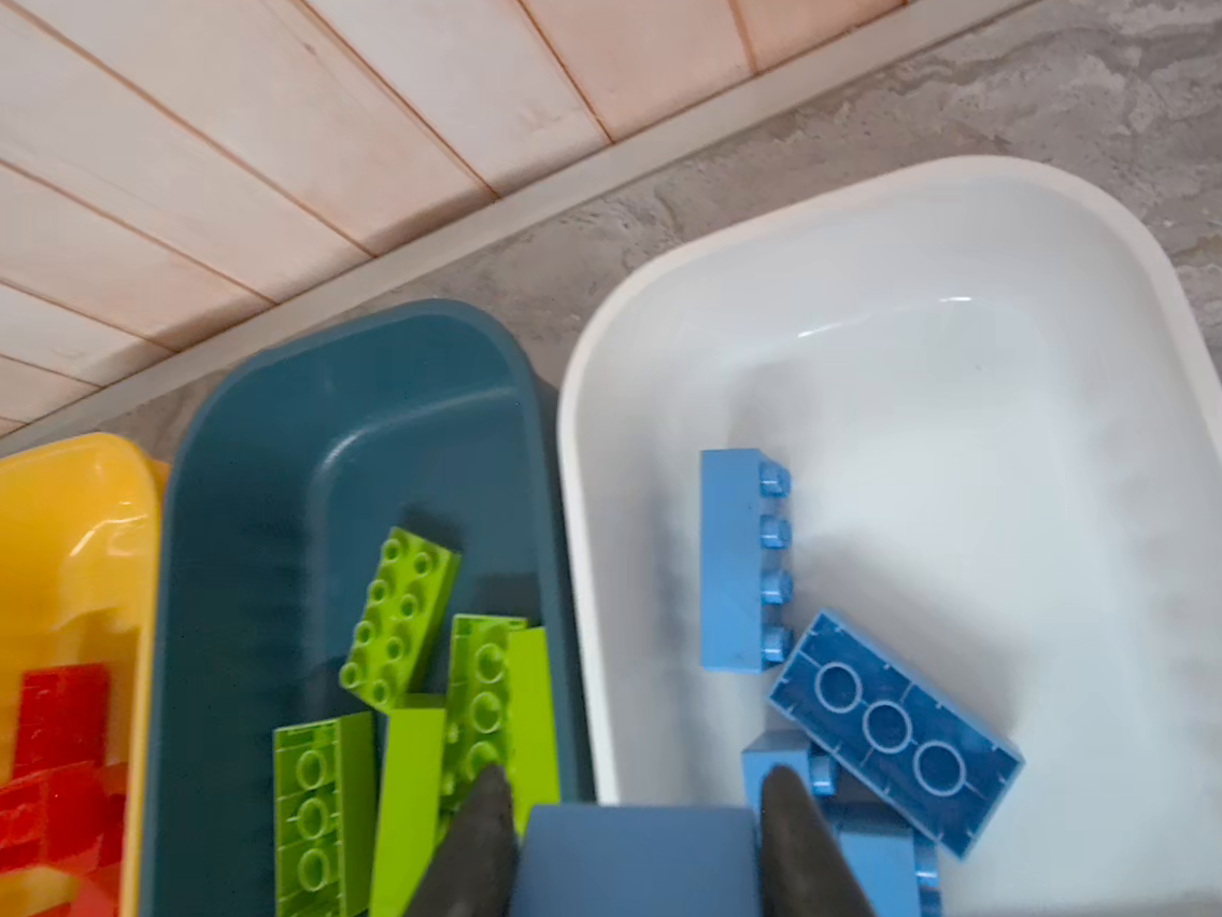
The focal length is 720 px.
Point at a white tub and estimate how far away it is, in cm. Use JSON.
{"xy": [940, 334], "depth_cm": 24.7}
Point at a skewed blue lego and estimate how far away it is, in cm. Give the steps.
Location: (940, 769)
Edge pixels: (857, 778), (928, 688)
Apparent size = √((928 − 857)² + (778 − 688)²) = 115 px
Physical size ≈ 3.1 cm
Depth = focal length × physical size ÷ apparent size = 720 × 3.1 ÷ 115 = 19.4 cm
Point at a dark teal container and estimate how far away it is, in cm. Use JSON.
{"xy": [388, 423], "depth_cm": 32.5}
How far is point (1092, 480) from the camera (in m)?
0.224
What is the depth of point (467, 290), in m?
0.327
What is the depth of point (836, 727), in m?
0.216
